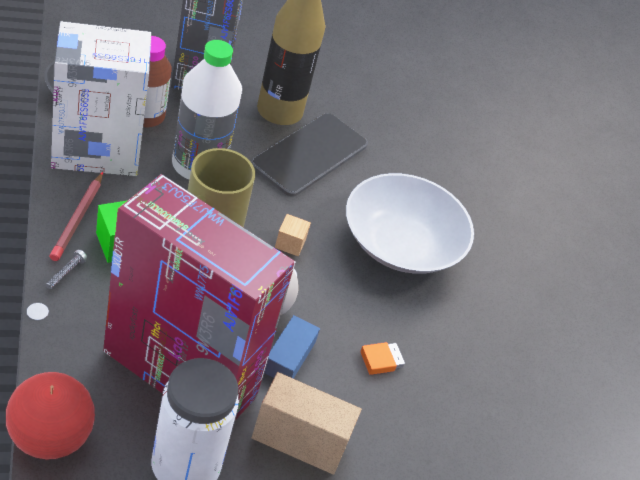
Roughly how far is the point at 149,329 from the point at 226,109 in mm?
298

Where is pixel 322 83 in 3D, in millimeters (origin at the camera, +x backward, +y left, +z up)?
(-1471, -3, 207)

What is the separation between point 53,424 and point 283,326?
29.4 cm

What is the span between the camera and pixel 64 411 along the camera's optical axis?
984 mm

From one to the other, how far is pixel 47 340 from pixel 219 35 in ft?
1.440

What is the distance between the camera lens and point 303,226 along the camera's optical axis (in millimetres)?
1249

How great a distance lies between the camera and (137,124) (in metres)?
1.228

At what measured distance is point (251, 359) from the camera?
101.8cm

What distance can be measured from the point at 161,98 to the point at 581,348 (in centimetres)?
56.9

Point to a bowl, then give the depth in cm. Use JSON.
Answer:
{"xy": [409, 223], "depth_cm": 132.2}

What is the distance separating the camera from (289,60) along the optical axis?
4.345ft

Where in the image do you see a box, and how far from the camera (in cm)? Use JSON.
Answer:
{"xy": [191, 290], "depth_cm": 97.1}

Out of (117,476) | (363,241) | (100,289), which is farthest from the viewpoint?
(363,241)

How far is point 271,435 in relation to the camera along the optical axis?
3.506 feet

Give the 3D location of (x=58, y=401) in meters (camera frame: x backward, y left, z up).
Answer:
(-0.985, 0.232, -0.143)

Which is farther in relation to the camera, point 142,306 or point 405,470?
point 405,470

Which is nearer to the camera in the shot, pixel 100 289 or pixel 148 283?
pixel 148 283

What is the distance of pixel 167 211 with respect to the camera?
0.973 metres

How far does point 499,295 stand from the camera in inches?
50.38
